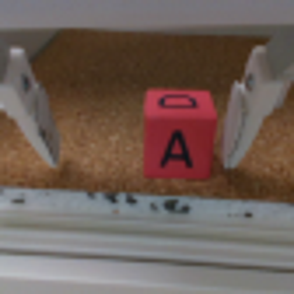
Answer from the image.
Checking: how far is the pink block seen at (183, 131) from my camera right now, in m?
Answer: Around 0.178 meters.
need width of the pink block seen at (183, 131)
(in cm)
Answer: Around 3.2 centimeters.
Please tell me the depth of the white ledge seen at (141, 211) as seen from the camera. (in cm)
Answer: Around 18.9 centimeters.
